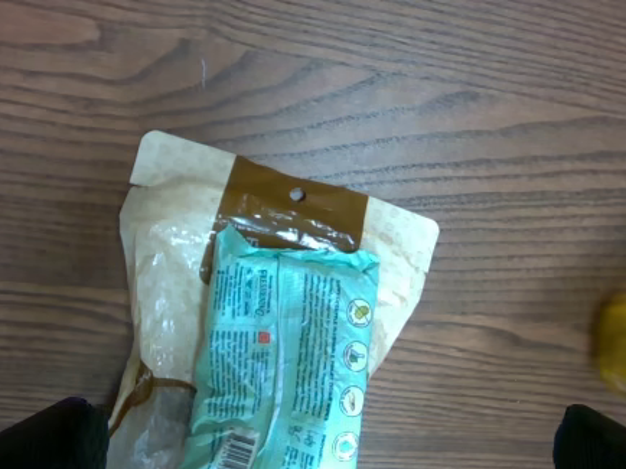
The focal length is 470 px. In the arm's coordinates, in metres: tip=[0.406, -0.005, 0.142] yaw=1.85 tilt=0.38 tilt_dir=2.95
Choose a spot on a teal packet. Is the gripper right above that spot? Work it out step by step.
Teal packet: pixel (280, 374)
Spot straight below the gripper: (277, 309)
Offset right in the picture ≈ 0.001 m
Offset up in the picture ≈ -0.027 m
Picture right, in the arm's axes = (cos(yaw), sin(yaw)) = (cos(1.85), sin(1.85)) = (-0.276, 0.961)
Picture up, in the arm's axes = (-sin(yaw), cos(yaw)) = (-0.961, -0.276)
Move = offset right × picture right + offset up × picture up = 0.001 × (-0.276, 0.961) + (-0.027) × (-0.961, -0.276) = (0.026, 0.008) m
Target = tip + move = (0.406, -0.005) + (0.026, 0.008) = (0.432, 0.003) m
Length of the move = √(0.026² + 0.008²) = 0.027 m
Lined up (within 0.02 m)? 0.027 ≥ 0.02, so no
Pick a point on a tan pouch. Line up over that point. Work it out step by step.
Tan pouch: pixel (294, 217)
Spot straight below the gripper: (277, 309)
Offset right in the picture ≈ 0.011 m
Offset up in the picture ≈ 0.038 m
Picture right, in the arm's axes = (cos(yaw), sin(yaw)) = (cos(1.85), sin(1.85)) = (-0.276, 0.961)
Picture up, in the arm's axes = (-sin(yaw), cos(yaw)) = (-0.961, -0.276)
Move = offset right × picture right + offset up × picture up = 0.011 × (-0.276, 0.961) + 0.038 × (-0.961, -0.276) = (-0.040, 0.000) m
Target = tip + move = (0.406, -0.005) + (-0.040, 0.000) = (0.366, -0.005) m
Length of the move = √((-0.040)² + 0.000²) = 0.040 m
Lined up before moving (within 0.02 m)? 0.040 ≥ 0.02, so no
